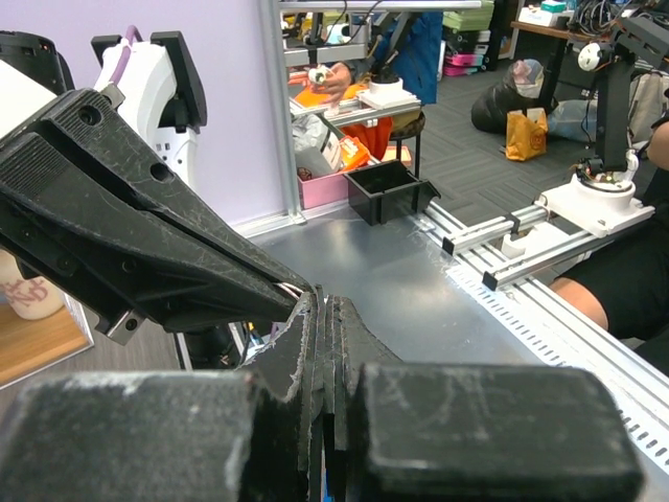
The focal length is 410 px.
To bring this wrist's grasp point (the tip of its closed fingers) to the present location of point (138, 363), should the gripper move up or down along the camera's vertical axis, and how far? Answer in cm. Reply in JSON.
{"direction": "down", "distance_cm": 14.7}

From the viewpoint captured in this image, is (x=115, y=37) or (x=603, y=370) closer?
(x=115, y=37)

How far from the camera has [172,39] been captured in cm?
43.2

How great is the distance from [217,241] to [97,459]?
0.453ft

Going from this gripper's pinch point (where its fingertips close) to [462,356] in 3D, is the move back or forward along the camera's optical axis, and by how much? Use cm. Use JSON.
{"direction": "forward", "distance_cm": 44.7}

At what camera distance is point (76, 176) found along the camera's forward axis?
15.0 cm

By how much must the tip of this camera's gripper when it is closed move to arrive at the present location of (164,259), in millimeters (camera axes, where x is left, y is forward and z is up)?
(62, 7, 16)

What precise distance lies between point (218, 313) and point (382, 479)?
0.545 ft

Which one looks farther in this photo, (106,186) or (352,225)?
(352,225)

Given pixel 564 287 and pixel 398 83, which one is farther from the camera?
pixel 398 83

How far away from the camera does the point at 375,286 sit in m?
0.72

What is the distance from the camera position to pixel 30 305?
65.3cm

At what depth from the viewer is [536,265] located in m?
0.71

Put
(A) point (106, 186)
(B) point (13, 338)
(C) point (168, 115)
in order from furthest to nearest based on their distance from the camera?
(B) point (13, 338), (C) point (168, 115), (A) point (106, 186)

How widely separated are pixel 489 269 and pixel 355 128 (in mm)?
852

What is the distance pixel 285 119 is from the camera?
783mm

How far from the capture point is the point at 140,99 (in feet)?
1.20

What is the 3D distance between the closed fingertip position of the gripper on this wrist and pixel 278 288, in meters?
0.03

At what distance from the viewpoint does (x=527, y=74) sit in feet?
9.13

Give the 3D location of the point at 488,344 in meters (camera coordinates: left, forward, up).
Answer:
(-0.229, 0.611, -0.136)

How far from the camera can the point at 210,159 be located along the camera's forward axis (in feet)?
2.55

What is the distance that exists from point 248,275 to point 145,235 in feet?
0.14

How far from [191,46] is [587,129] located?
3121mm

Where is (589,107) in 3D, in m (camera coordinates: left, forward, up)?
(-1.822, 2.917, 1.049)

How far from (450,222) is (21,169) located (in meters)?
0.81

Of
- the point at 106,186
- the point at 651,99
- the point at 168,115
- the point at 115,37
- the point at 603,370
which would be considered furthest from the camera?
the point at 651,99

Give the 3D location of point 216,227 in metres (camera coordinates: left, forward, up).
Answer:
(0.048, 0.166, 0.010)
